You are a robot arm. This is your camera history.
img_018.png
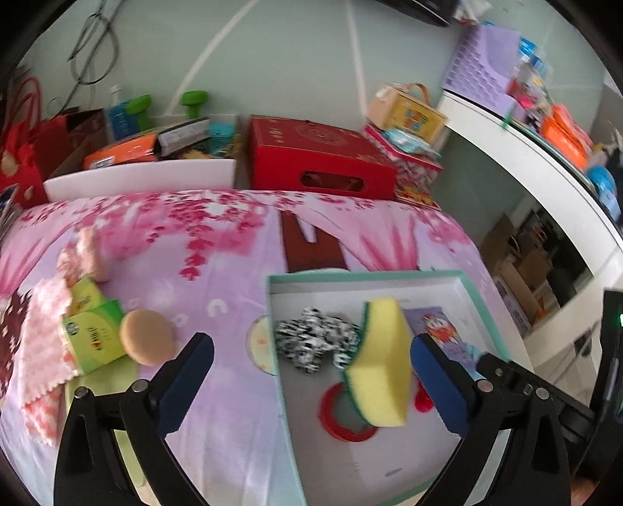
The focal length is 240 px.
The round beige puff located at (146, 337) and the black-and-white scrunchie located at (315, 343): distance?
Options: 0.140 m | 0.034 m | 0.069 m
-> 0.140 m
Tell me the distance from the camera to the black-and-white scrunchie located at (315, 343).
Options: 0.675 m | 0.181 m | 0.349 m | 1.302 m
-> 0.181 m
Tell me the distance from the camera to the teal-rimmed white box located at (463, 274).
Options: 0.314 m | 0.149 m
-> 0.314 m
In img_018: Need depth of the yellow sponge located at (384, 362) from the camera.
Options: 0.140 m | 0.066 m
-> 0.140 m
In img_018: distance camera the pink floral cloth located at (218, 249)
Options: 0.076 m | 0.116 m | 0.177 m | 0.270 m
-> 0.270 m
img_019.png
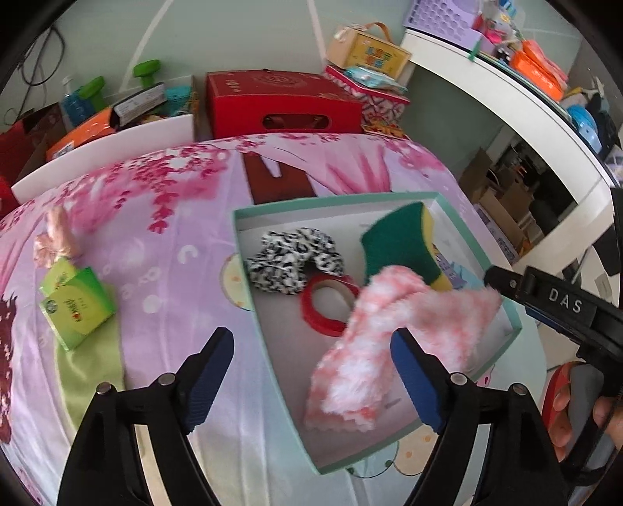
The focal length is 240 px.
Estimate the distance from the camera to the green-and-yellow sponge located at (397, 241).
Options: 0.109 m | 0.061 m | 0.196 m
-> 0.196 m
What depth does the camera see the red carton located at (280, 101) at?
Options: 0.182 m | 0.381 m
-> 0.381 m
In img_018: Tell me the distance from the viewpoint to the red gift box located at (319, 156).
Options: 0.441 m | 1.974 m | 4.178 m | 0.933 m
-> 0.441 m
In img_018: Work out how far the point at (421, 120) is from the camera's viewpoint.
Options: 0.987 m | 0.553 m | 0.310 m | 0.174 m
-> 0.553 m
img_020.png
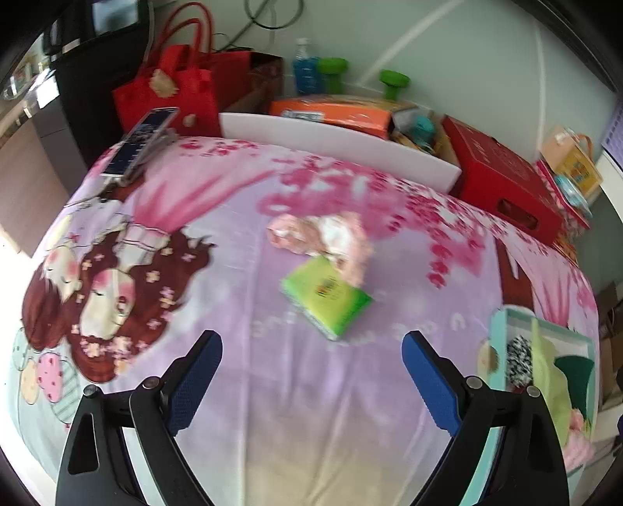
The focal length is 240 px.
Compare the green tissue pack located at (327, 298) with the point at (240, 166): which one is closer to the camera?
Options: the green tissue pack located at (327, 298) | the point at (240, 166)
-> the green tissue pack located at (327, 298)
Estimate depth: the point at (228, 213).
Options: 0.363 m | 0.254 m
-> 0.254 m
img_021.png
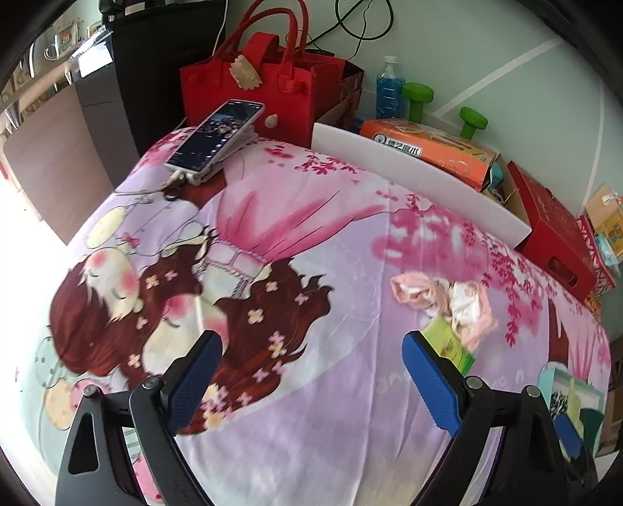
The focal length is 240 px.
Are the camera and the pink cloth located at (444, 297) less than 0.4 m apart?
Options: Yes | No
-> Yes
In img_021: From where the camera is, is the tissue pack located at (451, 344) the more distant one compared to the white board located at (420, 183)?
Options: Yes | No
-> No
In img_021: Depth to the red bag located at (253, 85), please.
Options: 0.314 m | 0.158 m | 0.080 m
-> 0.314 m
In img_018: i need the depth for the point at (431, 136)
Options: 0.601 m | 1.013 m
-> 0.601 m
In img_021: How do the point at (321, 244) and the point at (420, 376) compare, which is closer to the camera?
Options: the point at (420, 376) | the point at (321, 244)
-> the point at (420, 376)
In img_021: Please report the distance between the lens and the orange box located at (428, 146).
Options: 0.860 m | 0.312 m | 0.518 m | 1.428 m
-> 0.312 m
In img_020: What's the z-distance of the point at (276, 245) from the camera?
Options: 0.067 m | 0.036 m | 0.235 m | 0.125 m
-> 0.235 m
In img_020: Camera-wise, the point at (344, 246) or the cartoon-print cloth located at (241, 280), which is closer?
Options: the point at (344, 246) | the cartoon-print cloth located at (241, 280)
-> the point at (344, 246)
